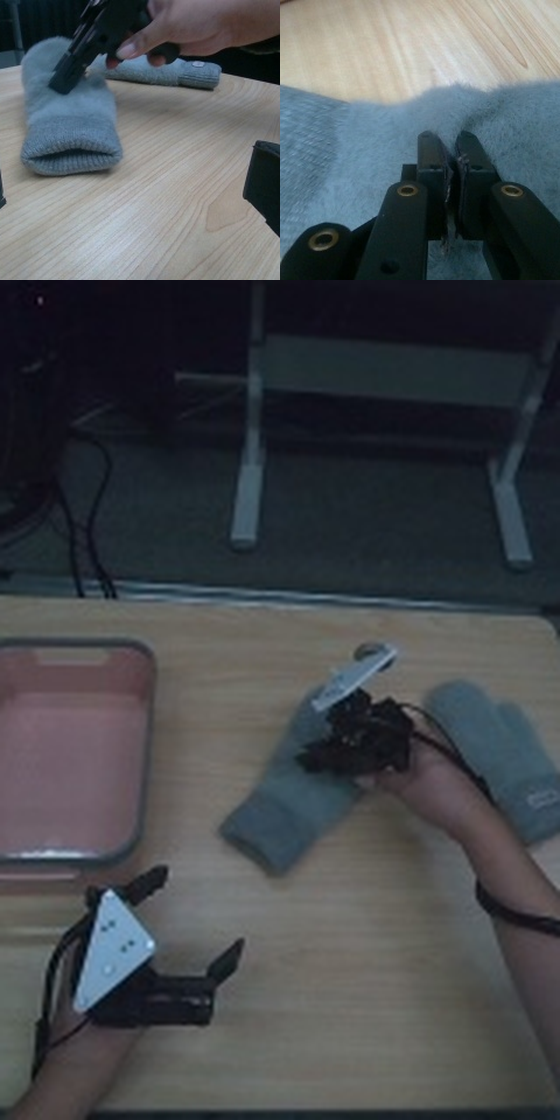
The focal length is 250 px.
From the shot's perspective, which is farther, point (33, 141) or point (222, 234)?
point (33, 141)

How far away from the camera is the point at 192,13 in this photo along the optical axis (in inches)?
9.39

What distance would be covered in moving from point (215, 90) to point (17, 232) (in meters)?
0.36

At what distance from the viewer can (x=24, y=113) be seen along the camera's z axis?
0.30 m

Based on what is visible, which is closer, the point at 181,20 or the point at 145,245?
the point at 145,245

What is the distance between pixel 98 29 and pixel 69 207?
0.16 m

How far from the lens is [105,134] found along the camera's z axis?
0.21 meters

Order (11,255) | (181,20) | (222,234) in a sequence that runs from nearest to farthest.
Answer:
1. (11,255)
2. (222,234)
3. (181,20)

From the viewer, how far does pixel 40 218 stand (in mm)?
163

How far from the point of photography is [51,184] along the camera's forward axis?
193mm

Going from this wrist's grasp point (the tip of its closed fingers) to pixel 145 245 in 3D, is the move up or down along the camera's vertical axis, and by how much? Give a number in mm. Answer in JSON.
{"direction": "down", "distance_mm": 57}

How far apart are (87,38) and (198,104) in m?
0.19

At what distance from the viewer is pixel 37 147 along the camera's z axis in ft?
0.62

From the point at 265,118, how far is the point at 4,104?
1.111ft

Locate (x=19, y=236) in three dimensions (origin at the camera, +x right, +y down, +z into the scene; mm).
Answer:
(-76, 61, 149)

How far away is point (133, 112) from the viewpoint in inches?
12.93

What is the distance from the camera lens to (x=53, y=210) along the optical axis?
0.560 feet

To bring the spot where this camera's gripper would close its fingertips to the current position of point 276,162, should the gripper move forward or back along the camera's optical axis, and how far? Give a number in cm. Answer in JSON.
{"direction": "back", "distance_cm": 2.8}

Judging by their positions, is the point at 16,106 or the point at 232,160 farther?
the point at 16,106

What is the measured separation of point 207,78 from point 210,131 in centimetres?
14.5

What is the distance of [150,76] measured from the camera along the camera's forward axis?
0.42m

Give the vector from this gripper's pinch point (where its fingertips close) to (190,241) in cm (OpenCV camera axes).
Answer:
(4.0, 5.5, 5.0)

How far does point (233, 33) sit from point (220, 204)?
0.536ft

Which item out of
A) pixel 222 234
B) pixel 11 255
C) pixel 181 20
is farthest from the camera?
pixel 181 20

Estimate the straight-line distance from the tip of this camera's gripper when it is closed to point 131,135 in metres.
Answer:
0.16

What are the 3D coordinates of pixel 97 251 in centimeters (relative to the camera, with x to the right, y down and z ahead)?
(-2.5, 6.6, 14.8)

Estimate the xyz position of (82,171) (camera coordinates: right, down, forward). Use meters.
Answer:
(-0.048, 0.026, 0.206)
